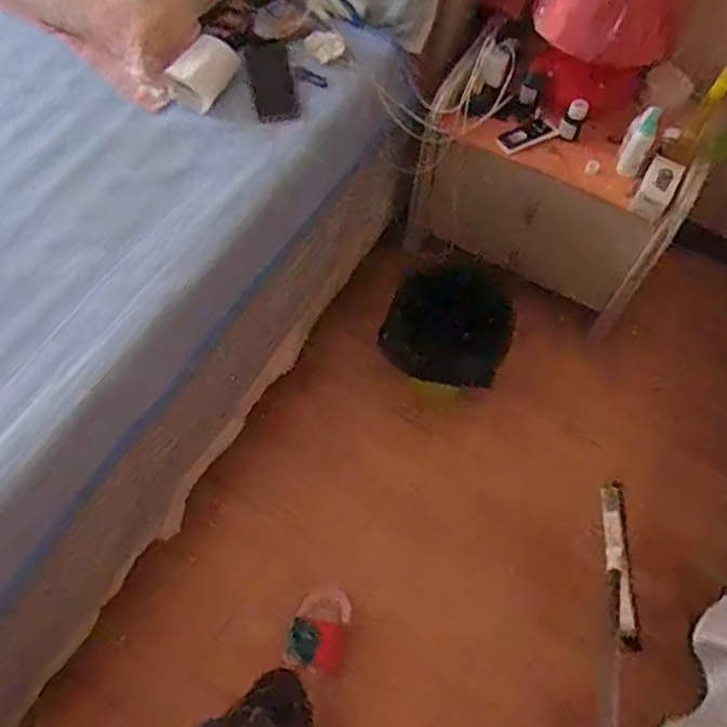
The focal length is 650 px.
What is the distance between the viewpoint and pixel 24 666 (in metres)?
1.063

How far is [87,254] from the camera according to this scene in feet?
3.401

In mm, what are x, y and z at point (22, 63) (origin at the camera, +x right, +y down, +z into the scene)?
(-636, -560, 1213)

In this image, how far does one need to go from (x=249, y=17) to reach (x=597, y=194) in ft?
2.350

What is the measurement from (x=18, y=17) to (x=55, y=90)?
20.1 centimetres

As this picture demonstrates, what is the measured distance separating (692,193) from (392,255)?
2.013ft

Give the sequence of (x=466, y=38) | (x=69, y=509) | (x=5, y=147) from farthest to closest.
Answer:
(x=466, y=38) → (x=5, y=147) → (x=69, y=509)

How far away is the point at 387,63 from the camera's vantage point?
116.7 centimetres

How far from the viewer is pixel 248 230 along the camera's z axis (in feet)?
3.635

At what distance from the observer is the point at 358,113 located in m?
1.165

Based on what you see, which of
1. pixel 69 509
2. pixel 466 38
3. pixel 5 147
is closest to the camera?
pixel 69 509

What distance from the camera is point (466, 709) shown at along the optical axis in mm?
1300

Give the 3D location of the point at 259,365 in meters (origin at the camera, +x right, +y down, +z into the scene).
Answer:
(-0.198, 0.003, 1.233)

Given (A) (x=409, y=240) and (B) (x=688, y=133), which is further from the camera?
(A) (x=409, y=240)

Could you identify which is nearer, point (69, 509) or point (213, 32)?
point (69, 509)

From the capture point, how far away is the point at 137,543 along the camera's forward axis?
115.3cm

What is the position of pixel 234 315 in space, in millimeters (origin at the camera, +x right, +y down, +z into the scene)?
(-224, -84, 1130)

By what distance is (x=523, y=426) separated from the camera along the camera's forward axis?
4.821ft

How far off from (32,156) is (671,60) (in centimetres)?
117.8

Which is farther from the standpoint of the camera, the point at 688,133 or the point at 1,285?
the point at 688,133

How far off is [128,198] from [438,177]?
0.646 m

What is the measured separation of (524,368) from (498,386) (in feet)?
0.233

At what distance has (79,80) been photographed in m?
1.087
